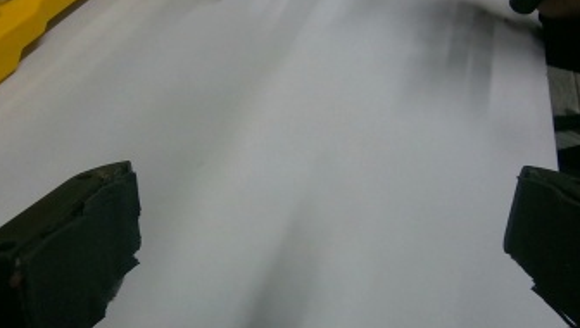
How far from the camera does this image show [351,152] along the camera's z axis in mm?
228

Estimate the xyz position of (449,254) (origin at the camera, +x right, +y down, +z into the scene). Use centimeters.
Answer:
(8.7, 5.0, 20.4)

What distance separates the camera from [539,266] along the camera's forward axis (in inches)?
3.21

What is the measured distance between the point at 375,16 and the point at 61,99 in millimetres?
248

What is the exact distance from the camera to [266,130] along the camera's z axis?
222 millimetres

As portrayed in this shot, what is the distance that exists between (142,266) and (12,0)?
0.163 m

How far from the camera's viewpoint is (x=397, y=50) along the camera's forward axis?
29.9 centimetres

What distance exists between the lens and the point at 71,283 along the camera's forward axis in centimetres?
6.4

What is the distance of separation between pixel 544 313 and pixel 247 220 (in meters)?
0.165

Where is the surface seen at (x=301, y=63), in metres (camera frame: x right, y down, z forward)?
(0.008, -0.071, 0.264)

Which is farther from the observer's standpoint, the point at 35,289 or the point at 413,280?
the point at 413,280

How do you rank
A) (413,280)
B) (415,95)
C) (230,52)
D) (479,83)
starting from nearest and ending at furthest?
(413,280) → (230,52) → (415,95) → (479,83)

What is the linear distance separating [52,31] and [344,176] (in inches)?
7.77

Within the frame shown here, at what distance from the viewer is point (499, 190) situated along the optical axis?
24.0cm

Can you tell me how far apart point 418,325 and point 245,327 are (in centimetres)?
8.3

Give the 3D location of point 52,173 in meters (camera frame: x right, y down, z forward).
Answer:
(-0.113, 0.005, 0.176)

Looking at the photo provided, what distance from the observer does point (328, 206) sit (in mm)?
203

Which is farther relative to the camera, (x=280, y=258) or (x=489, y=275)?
(x=489, y=275)

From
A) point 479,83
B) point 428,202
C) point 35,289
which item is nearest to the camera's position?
point 35,289

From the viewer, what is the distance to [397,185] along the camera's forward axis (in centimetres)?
22.3

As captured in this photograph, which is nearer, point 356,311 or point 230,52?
point 356,311

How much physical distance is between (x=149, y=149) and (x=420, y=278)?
156 mm

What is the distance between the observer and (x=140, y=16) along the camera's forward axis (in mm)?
251
